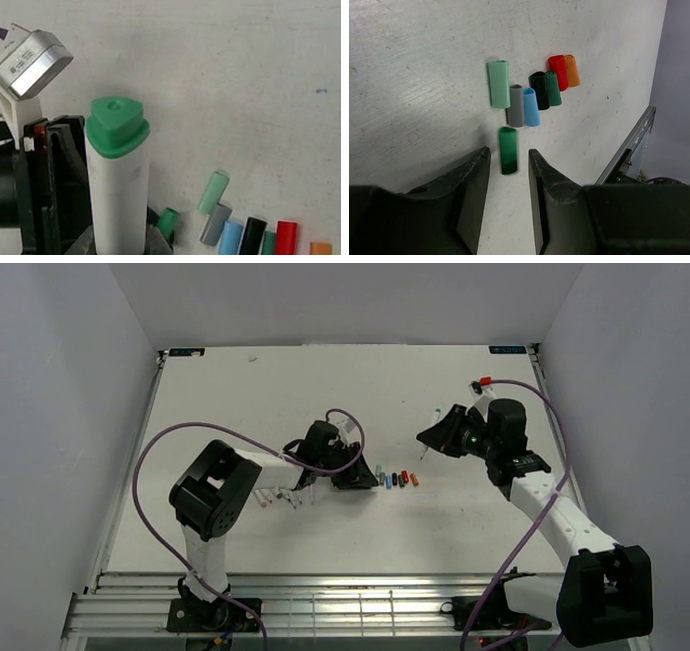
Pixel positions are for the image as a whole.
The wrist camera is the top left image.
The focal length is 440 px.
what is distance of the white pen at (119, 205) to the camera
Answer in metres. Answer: approx. 0.095 m
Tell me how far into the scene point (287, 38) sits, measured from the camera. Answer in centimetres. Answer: approx. 32.1 cm
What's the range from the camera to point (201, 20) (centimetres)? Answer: approx. 37.1 cm
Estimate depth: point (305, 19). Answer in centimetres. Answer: approx. 31.6 cm
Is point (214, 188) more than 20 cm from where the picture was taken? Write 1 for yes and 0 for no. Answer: 1
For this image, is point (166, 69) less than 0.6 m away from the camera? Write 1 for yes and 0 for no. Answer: 1
